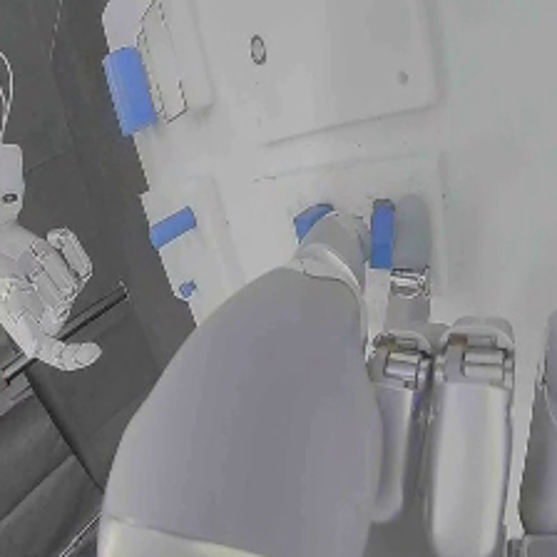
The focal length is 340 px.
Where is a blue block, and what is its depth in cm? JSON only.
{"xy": [123, 68], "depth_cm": 23.8}
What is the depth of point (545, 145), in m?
0.102
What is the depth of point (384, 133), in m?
0.143
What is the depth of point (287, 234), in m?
0.203
